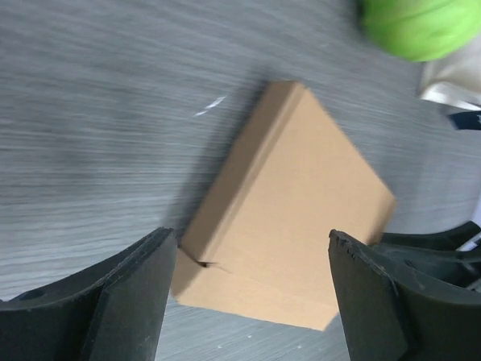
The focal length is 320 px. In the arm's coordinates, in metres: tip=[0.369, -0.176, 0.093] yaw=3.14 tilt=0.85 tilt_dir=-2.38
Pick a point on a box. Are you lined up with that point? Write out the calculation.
Box: at (294, 181)
Spot straight below the gripper: (177, 193)
Error right in the picture ≈ 0.074 m
Error up in the picture ≈ 0.002 m
Picture right, in the arm's axes = (cos(yaw), sin(yaw)) = (cos(3.14), sin(3.14)) = (-1.000, 0.002)
Picture up, in the arm's axes = (-sin(yaw), cos(yaw)) = (-0.002, -1.000)
Move = error right × picture right + error up × picture up = 0.074 × (-1.000, 0.002) + 0.002 × (-0.002, -1.000) = (-0.074, -0.002) m
Target = tip + move = (0.369, -0.176) + (-0.074, -0.002) = (0.295, -0.178) m
Distance to move = √((-0.074)² + (-0.002)²) = 0.074 m
Lined up (within 0.02 m)? 0.074 ≥ 0.02, so no
